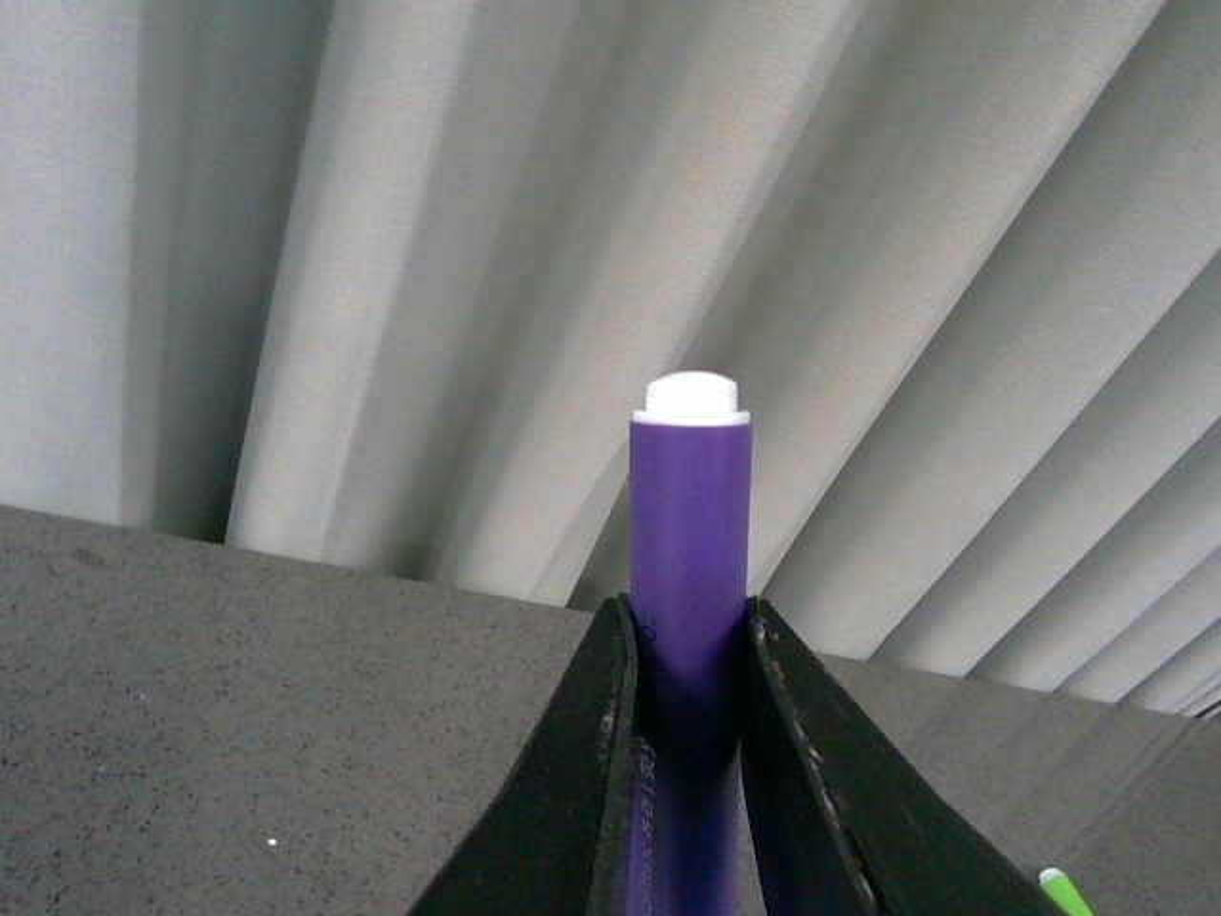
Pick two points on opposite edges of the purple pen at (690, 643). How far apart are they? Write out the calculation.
True size: about 1.2 cm
Edge pixels: (639, 643), (740, 644)
Size in pixels = sqrt((740 - 639)^2 + (644 - 643)^2) = 101 px
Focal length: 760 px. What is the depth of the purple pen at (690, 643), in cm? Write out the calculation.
Depth = focal length * true size / size in pixels = 760 * 1.2 / 101 = 9.0 cm
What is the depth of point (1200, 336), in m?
0.480
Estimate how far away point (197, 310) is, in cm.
36.7
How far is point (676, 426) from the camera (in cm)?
8.7
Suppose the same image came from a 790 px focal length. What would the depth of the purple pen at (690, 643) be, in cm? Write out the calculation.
Depth = focal length * true size / size in pixels = 790 * 1.2 / 101 = 9.4 cm
